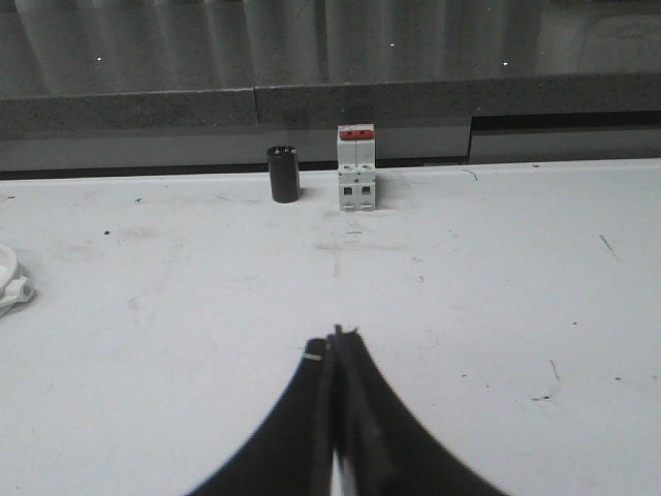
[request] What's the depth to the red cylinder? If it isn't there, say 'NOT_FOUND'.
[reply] NOT_FOUND
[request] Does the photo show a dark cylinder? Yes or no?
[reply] yes
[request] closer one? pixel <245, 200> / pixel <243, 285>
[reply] pixel <243, 285>
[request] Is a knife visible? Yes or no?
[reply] no
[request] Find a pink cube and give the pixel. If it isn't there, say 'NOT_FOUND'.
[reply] NOT_FOUND
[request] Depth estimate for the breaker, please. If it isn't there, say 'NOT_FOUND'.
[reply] 18.6 inches
